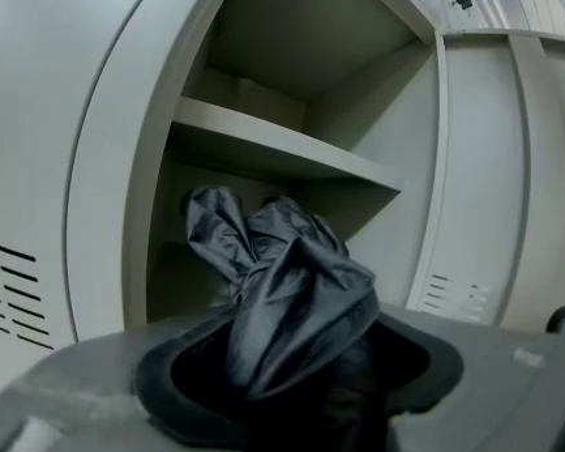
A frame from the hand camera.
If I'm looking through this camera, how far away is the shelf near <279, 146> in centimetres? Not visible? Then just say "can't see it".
15.8

